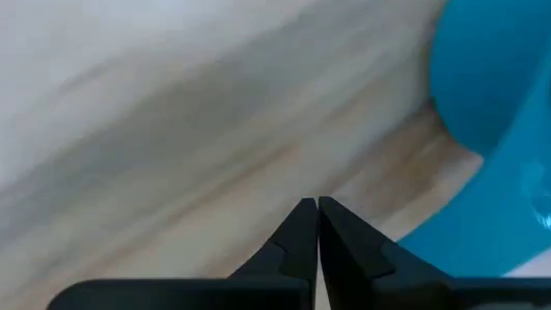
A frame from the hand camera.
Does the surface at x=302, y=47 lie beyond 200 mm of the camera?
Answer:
no
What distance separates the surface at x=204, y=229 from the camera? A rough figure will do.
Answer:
115 mm
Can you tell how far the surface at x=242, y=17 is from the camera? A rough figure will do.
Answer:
101 mm
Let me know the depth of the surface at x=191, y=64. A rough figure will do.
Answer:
100 mm
